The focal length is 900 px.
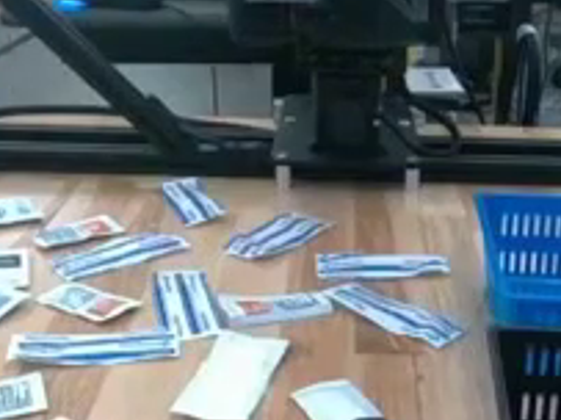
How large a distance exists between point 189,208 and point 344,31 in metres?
0.192

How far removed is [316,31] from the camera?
58.0 centimetres

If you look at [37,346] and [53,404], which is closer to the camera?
[53,404]

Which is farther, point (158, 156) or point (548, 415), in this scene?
point (158, 156)

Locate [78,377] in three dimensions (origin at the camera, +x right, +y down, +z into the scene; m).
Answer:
(-0.102, 0.087, 0.476)

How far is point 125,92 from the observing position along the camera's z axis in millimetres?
770

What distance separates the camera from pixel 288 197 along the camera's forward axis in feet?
2.360

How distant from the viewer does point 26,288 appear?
569mm

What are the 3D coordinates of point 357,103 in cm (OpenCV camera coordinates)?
(6.5, -8.6, 74.7)

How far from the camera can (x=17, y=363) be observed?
489 millimetres

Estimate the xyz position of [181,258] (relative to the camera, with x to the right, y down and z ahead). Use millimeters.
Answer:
(-64, 33, 612)

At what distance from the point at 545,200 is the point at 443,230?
10.5cm

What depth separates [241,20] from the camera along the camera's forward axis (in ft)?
1.840

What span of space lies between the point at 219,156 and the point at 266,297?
232mm

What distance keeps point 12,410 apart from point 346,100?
0.398 metres

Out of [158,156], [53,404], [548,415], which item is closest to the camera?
[548,415]

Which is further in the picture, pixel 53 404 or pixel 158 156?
pixel 158 156

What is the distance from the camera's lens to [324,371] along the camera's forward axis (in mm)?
474

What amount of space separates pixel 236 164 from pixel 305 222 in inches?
4.72

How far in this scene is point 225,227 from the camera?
65.8 cm

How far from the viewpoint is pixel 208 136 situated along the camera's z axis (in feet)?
2.584

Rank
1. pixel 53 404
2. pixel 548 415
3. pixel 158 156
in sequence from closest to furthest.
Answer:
1. pixel 548 415
2. pixel 53 404
3. pixel 158 156

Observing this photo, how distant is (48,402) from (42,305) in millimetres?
105
